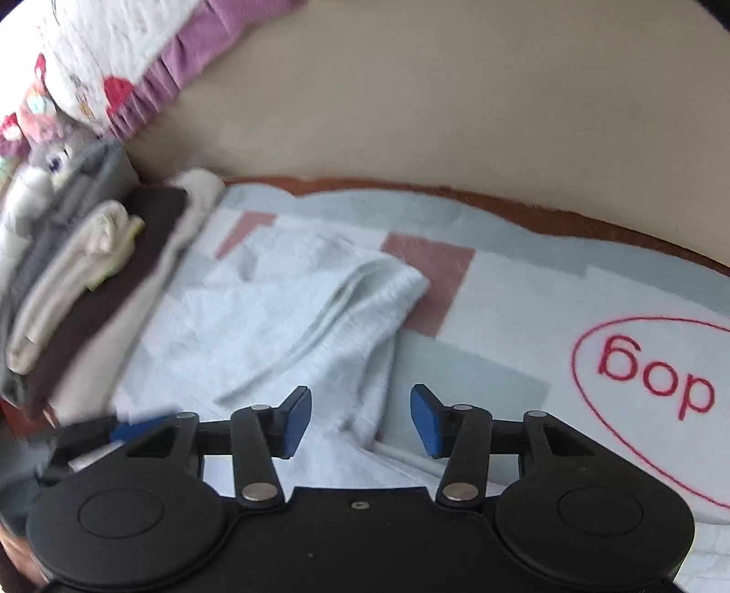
Prompt: Camera-to-surface at 66,283 range? Answer in a sentence.
Response: The depth is 26.2 cm.

Prompt: Of the surface at 78,282 and the surface at 601,212, which one is farther from the camera? Answer in a sentence.
Response: That would be the surface at 78,282.

Prompt: How far does the camera sit from the surface at 499,408? Tell me briefly.
Response: Somewhere near 17.0 cm.

Prompt: Quick one: depth of the surface at 478,254? Answer in a sentence.
Response: It's about 21.5 cm away.

Prompt: What is the depth value of the surface at 447,352? Tell me briefly.
Response: About 19.8 cm from the camera.

